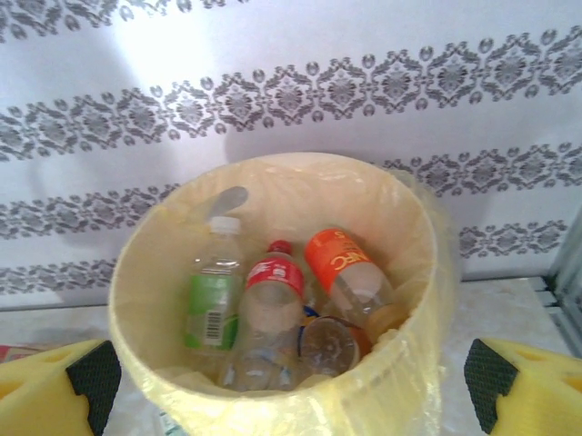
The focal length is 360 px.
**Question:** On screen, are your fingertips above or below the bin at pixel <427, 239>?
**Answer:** below

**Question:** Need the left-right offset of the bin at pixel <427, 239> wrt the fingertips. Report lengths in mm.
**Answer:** right: 105 mm

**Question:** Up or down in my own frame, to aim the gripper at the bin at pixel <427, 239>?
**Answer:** down

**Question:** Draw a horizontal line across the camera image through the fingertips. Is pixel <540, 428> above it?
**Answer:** no

